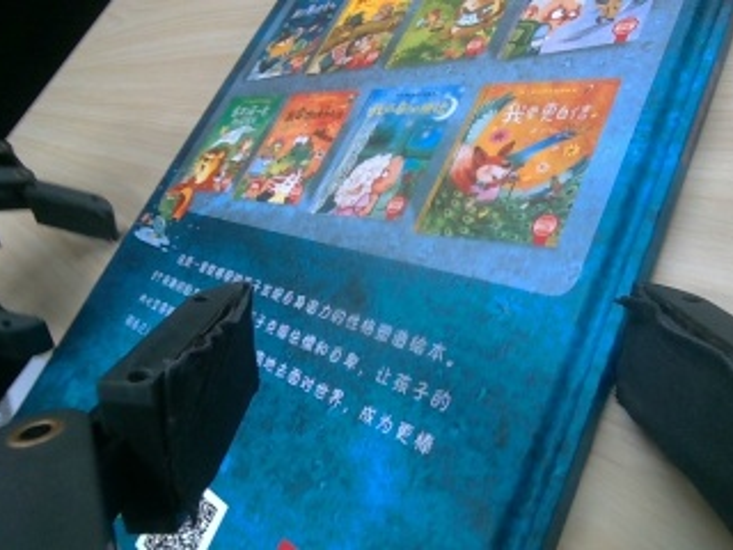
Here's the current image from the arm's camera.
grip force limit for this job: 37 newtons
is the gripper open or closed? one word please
open
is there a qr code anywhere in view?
yes, part of one is visible near the bottom.
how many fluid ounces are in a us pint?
there are 16 us fluid ounces in a us pint.
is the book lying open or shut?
it's shut
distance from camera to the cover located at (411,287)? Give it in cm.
14.1 cm
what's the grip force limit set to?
the grip force limit is 37 newtons.
